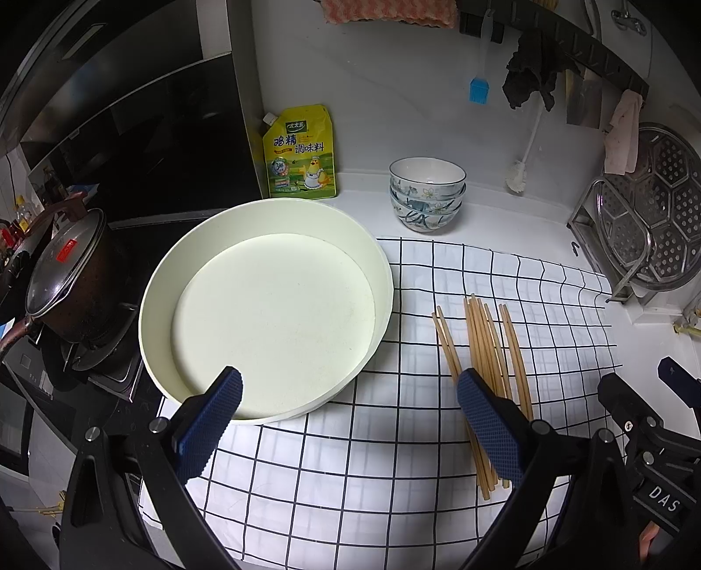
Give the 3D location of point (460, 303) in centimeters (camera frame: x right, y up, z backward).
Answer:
(14.9, -1.3, -34.1)

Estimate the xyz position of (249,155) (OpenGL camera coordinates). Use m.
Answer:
(-0.160, 0.220, -0.366)

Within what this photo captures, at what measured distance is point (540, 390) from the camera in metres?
0.264

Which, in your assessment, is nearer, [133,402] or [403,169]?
[133,402]

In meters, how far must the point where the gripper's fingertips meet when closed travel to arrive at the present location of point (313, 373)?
0.144

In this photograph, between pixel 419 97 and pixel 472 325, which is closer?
pixel 472 325

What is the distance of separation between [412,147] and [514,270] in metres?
0.269

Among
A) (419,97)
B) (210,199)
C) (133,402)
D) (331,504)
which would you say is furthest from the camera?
(210,199)

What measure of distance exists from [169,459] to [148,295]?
11.02 inches

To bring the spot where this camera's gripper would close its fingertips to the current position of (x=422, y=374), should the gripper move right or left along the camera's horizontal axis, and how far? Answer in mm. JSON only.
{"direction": "right", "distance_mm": 81}

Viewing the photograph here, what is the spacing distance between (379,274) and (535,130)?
1.309 feet

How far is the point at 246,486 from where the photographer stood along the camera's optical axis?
8.13 inches

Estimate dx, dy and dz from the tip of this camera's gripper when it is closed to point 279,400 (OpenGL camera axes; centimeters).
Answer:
(-6.9, -7.1, -11.3)

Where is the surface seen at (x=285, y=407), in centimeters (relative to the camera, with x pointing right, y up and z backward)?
(-6.4, -11.0, -24.0)

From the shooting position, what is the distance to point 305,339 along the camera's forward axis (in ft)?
0.933

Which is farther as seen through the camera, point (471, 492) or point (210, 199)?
point (210, 199)

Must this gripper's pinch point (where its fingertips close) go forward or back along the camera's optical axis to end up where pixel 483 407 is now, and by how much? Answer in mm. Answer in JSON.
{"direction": "back", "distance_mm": 48}

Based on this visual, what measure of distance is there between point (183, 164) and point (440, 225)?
45.3 cm

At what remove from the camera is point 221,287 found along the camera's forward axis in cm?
32.5

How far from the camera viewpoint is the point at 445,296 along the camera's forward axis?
34.7 centimetres

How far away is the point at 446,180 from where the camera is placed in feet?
1.258

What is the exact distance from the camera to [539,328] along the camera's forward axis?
0.314m

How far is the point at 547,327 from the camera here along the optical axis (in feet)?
1.033

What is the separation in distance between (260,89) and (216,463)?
538 millimetres

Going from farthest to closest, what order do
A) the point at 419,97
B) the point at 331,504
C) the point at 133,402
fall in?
the point at 419,97 → the point at 133,402 → the point at 331,504

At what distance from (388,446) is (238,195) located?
45.3cm

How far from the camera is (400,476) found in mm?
219
